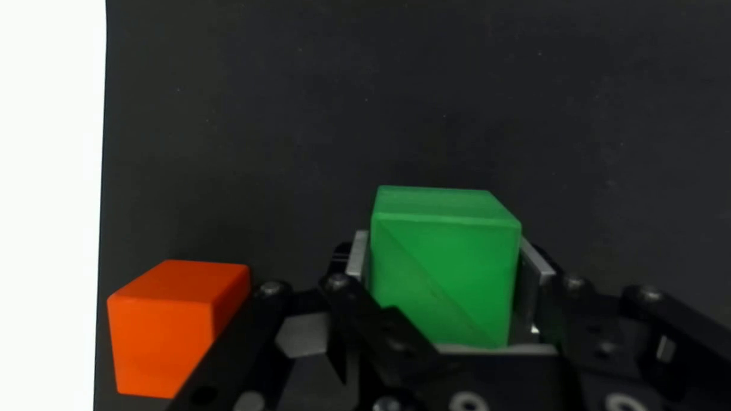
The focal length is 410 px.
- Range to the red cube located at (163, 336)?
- Roughly 18.0 cm
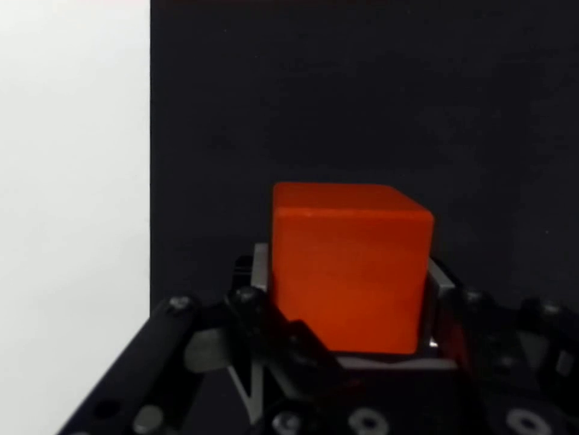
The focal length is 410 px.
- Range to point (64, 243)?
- Roughly 23.2 cm
